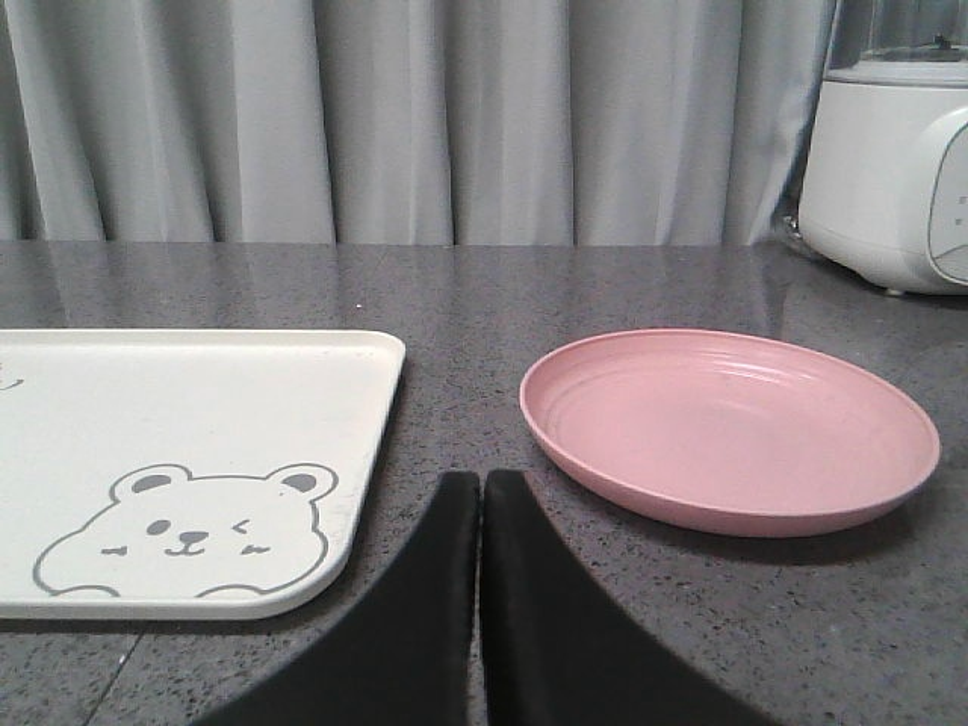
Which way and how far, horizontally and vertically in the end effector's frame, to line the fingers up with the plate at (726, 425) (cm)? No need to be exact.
13 centimeters right / 12 centimeters down
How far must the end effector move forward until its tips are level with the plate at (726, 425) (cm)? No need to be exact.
approximately 25 centimeters
